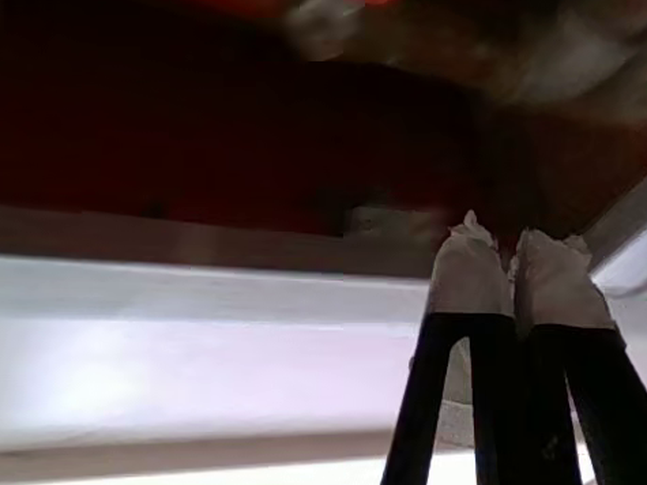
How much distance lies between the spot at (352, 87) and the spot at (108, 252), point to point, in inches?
That's roughly 7.0 in.
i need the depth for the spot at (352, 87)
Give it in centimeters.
It's roughly 43.1 cm from the lens.
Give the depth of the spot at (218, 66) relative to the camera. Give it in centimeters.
Roughly 40.2 cm.
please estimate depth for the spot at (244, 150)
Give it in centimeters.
About 38.3 cm.
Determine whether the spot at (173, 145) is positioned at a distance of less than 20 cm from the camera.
No.
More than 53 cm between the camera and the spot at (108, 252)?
No.
